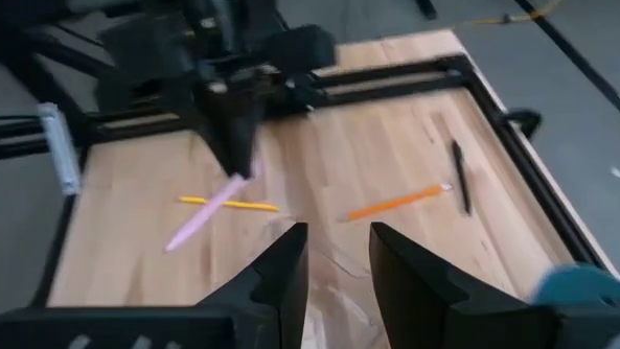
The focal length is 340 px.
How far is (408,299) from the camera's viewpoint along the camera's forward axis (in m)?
0.07

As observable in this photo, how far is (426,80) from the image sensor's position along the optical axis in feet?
2.16

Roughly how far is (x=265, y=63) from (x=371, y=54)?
1.805ft

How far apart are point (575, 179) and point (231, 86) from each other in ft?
6.16

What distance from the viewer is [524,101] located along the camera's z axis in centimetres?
188.0

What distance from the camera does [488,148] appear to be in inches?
22.74

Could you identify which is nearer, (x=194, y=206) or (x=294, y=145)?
(x=194, y=206)

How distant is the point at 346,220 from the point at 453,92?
352 millimetres

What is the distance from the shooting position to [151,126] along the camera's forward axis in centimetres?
63.4

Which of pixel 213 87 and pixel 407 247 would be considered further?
pixel 213 87

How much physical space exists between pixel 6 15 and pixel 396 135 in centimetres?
58.6

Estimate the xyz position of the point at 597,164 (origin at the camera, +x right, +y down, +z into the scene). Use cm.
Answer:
(138.9, -4.8, 162.3)

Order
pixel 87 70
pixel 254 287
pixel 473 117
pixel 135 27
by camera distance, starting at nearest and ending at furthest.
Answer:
pixel 254 287
pixel 135 27
pixel 87 70
pixel 473 117

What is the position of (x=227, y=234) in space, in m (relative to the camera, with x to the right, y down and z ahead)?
(-0.125, 0.091, 0.512)

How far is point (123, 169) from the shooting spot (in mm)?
596

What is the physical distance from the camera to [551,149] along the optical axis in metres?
1.69

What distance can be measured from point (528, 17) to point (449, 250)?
2.55 metres

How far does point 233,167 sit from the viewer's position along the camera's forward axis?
28.0 centimetres

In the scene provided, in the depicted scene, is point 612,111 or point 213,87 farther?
point 612,111

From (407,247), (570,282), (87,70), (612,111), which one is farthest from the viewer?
(612,111)

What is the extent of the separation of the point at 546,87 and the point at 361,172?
193.6cm

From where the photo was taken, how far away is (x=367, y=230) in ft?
1.66

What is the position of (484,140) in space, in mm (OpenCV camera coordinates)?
(304, -59, 588)
